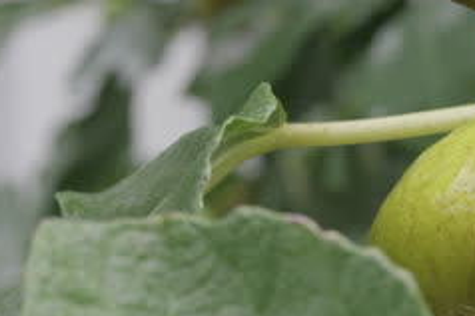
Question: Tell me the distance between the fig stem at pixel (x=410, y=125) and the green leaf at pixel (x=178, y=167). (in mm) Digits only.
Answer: 43

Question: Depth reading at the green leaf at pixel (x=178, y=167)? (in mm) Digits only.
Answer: 317

